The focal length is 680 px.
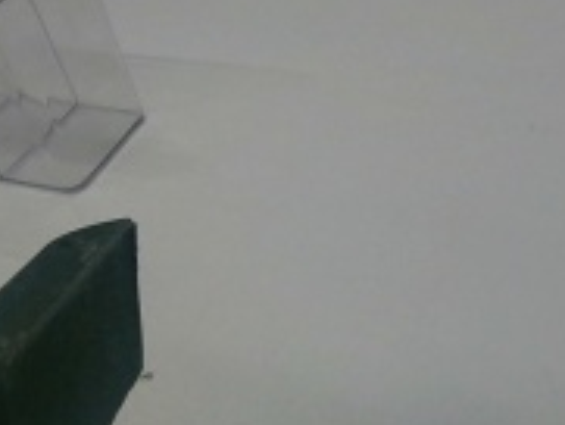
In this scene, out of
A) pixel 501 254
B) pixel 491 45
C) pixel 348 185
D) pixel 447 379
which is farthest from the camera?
pixel 491 45

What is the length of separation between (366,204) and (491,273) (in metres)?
0.057

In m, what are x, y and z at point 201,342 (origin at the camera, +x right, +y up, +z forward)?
(-0.027, -0.043, 0.228)

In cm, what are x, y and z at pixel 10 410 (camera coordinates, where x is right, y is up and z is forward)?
(-2.5, -1.9, 6.5)

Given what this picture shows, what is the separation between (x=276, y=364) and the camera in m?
0.216

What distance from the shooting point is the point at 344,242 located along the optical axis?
0.815 ft

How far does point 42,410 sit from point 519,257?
191 millimetres

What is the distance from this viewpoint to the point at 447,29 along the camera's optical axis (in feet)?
1.117

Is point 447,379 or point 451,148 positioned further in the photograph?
point 451,148

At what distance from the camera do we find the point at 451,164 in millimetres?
269

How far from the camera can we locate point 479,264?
0.755 feet

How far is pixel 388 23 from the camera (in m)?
0.354

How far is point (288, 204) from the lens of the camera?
26.8 cm

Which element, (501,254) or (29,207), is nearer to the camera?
(501,254)

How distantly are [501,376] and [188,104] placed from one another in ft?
0.656

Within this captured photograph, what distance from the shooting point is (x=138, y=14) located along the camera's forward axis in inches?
16.16

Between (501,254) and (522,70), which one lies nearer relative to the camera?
(501,254)

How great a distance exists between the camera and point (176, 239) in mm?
265

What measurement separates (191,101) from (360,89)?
82mm

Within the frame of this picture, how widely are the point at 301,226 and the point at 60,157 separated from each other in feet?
0.378

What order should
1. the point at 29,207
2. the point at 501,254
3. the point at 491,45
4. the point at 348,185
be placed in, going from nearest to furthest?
the point at 501,254, the point at 348,185, the point at 29,207, the point at 491,45

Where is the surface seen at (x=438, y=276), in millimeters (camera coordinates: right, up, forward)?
(54, -22, 230)

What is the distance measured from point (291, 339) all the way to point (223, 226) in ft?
0.205
